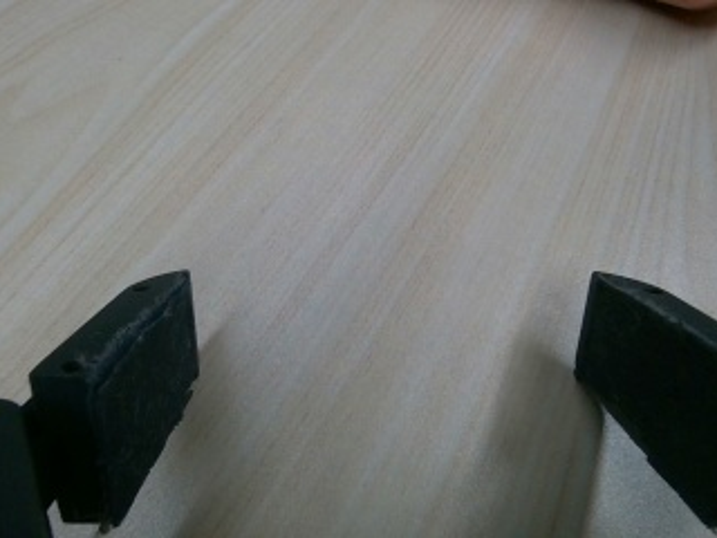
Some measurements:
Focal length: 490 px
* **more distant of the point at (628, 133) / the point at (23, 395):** the point at (628, 133)
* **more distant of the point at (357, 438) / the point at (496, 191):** the point at (496, 191)
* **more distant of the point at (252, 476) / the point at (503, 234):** the point at (503, 234)
